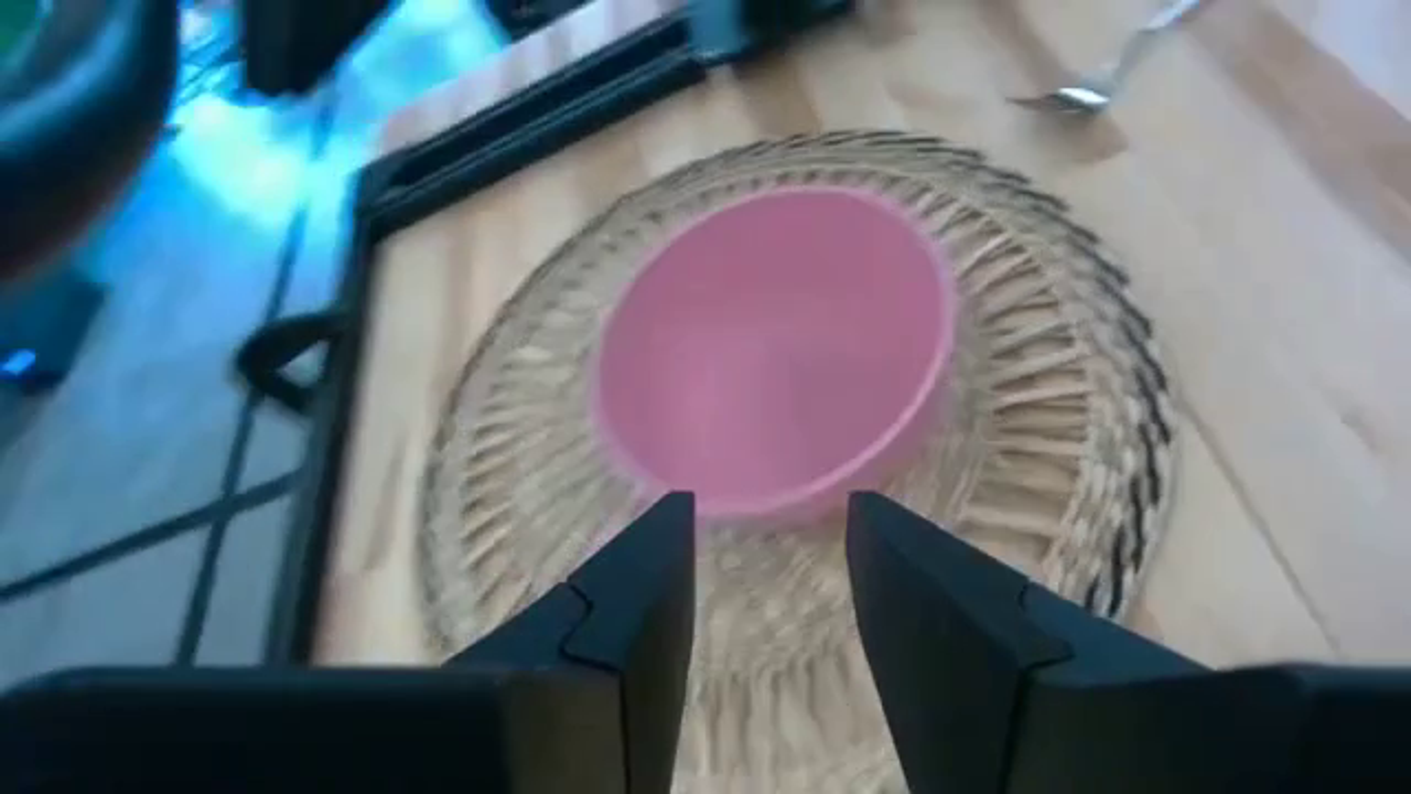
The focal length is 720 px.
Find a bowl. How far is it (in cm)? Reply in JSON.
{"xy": [770, 342], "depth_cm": 35.1}
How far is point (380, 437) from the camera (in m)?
0.47
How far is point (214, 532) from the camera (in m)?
1.91
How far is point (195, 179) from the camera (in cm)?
322.6
